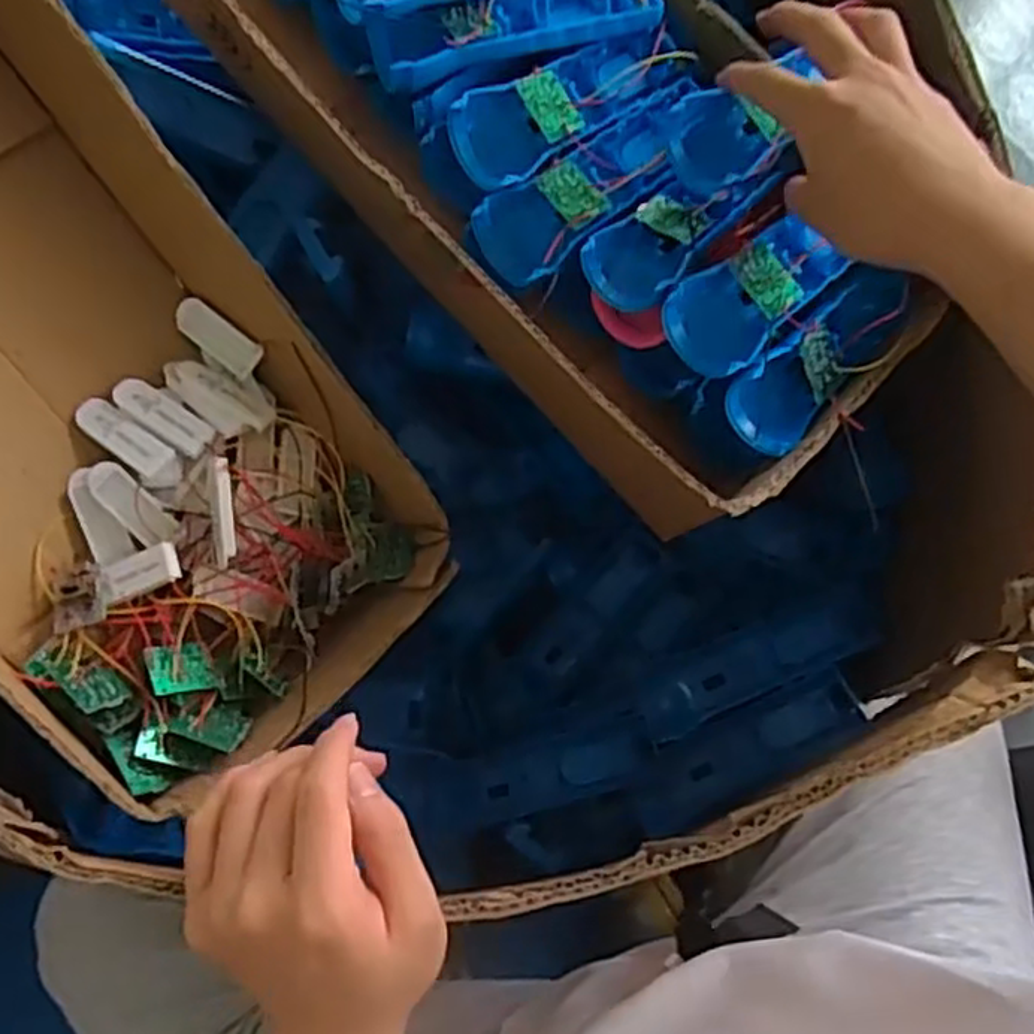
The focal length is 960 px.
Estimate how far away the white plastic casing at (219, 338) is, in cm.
54.5
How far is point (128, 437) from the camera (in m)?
0.52
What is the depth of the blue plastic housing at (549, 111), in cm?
53.1
